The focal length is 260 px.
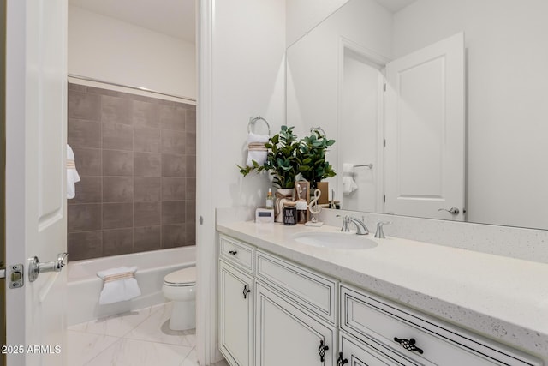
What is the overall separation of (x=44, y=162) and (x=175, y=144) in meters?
2.27

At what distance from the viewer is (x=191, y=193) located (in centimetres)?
310

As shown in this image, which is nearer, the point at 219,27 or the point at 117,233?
the point at 219,27

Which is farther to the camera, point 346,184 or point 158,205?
point 158,205

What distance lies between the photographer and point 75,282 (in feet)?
6.66

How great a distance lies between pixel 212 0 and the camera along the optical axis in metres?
1.59

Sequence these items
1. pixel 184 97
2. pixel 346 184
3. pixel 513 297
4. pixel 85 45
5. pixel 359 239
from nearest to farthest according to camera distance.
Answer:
pixel 513 297 → pixel 359 239 → pixel 346 184 → pixel 85 45 → pixel 184 97

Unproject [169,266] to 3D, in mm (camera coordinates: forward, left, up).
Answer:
(2432, 970, -775)

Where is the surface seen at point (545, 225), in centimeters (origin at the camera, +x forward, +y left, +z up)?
(81, -85, -13)

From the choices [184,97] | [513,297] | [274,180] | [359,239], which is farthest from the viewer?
[184,97]

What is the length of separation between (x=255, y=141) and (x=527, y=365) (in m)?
1.47

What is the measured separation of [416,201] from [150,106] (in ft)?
8.94

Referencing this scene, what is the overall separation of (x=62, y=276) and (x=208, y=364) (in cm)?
98

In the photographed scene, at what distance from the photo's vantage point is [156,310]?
225 cm

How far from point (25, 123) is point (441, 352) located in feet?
3.49

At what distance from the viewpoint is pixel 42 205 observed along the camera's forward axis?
0.77 metres

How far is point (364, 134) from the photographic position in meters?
1.42

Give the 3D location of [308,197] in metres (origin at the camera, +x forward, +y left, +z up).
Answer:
(1.64, -0.22, -0.09)

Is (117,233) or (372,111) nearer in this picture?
(372,111)

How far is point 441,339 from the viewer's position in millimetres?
554

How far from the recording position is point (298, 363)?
953 millimetres

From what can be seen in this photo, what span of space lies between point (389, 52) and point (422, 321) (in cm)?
119

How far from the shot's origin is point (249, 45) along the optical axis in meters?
1.77
